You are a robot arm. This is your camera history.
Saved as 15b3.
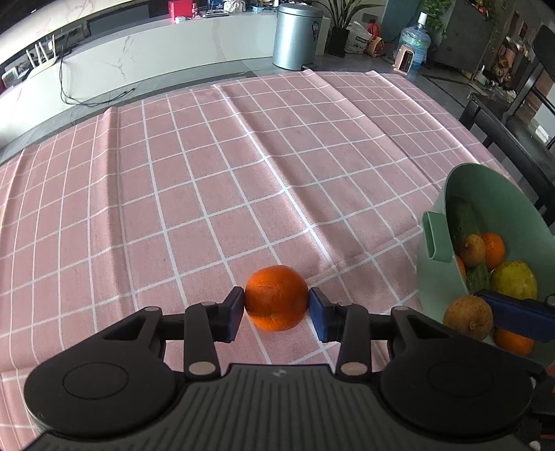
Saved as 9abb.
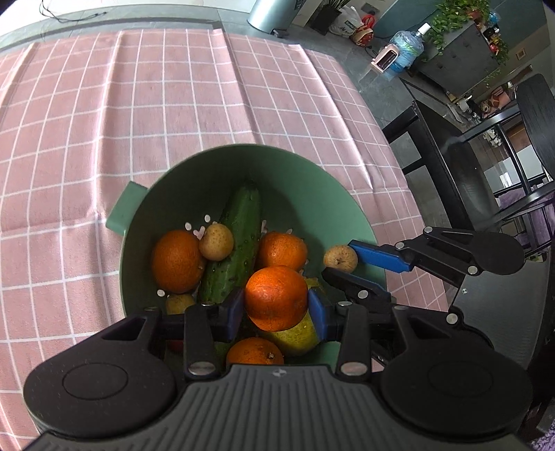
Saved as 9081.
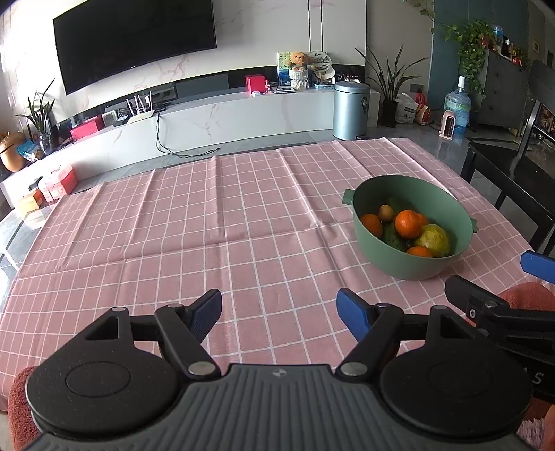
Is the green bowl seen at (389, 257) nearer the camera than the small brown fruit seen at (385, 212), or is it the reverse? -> The green bowl.
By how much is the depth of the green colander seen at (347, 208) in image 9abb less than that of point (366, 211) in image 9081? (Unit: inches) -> 7.2 inches.
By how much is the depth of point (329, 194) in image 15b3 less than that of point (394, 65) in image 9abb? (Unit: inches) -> 56.8 inches.
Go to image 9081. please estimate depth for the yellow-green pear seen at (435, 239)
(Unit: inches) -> 12.7 inches.
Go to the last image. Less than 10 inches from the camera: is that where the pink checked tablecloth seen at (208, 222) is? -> No.
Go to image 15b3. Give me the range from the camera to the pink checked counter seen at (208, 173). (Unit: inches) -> 9.7 inches.
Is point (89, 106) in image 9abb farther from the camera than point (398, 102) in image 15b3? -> No.
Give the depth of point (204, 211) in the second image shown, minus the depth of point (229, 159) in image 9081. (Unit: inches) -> -17.6 inches.
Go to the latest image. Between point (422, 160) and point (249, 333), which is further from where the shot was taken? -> Point (422, 160).
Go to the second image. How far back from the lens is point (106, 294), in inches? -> 6.9 inches.
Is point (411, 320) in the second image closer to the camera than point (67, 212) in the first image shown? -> Yes.
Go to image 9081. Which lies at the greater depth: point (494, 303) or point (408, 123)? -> Point (408, 123).
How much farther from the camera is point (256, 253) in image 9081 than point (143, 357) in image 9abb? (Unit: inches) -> 13.5 inches.
